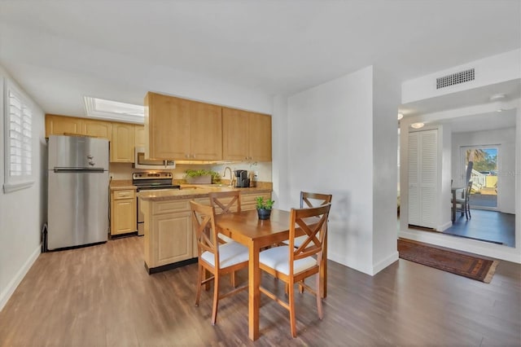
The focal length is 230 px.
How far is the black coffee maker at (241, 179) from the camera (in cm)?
393.4
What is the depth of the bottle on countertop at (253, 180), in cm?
418.2
